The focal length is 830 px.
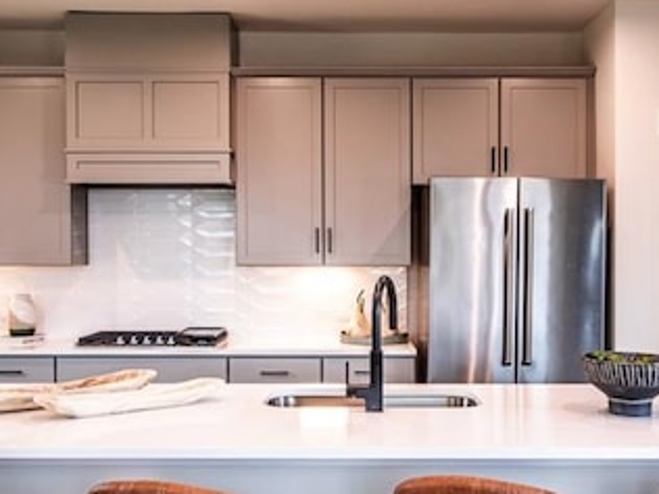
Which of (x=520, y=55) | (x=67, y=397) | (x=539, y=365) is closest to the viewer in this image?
(x=67, y=397)

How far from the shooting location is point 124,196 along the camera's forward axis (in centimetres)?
476

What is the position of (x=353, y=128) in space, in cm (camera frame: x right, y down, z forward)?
(13, -63, 442)

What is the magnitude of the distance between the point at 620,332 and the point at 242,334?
2.06m

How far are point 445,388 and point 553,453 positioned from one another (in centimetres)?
87

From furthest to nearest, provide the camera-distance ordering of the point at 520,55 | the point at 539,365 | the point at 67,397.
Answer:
1. the point at 520,55
2. the point at 539,365
3. the point at 67,397

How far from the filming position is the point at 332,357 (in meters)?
4.13

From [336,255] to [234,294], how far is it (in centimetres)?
71

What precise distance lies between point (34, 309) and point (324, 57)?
2.17m

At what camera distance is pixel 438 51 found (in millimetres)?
4704

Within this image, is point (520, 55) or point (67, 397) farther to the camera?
point (520, 55)

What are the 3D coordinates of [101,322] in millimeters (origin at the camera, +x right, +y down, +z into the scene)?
(-1305, 432, 4747)

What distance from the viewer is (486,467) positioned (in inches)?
88.0

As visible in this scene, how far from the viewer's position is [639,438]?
209 centimetres

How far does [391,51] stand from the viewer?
4715mm

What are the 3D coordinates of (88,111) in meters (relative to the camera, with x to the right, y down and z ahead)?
(-1.26, -0.71, 4.36)

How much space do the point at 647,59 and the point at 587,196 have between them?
2.60 feet

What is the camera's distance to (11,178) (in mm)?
4468

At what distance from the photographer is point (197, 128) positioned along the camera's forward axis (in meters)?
4.36

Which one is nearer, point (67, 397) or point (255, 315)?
point (67, 397)

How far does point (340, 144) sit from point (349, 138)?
56 millimetres

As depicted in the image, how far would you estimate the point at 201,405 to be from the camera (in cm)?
260

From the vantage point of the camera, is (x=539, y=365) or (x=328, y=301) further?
(x=328, y=301)
